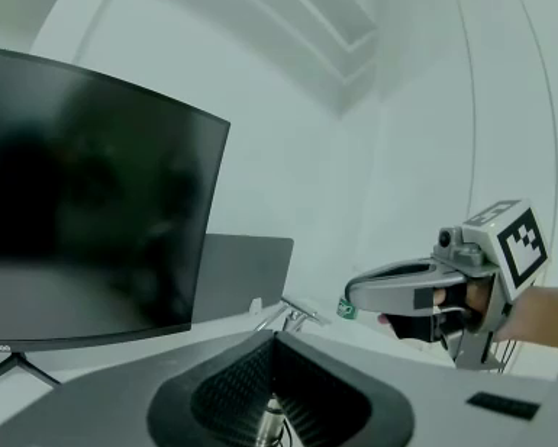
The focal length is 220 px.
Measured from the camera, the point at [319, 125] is 799mm away.
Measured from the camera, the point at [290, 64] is 642mm away.
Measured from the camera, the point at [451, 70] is 624mm away.
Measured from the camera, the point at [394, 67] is 759mm away.
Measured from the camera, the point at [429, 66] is 674mm away.
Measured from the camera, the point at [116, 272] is 247mm away.
